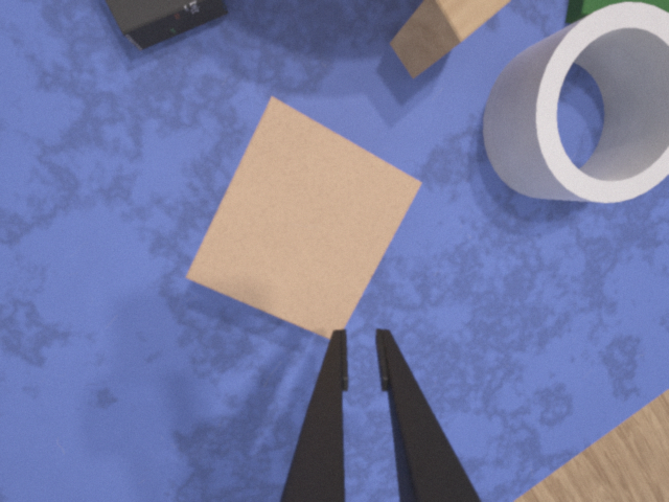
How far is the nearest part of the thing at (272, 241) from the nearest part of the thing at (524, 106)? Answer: ~7 cm
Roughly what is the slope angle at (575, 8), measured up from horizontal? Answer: ~90°
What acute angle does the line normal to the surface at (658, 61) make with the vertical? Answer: ~90°
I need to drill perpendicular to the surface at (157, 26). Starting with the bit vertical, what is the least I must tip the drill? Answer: ~90°
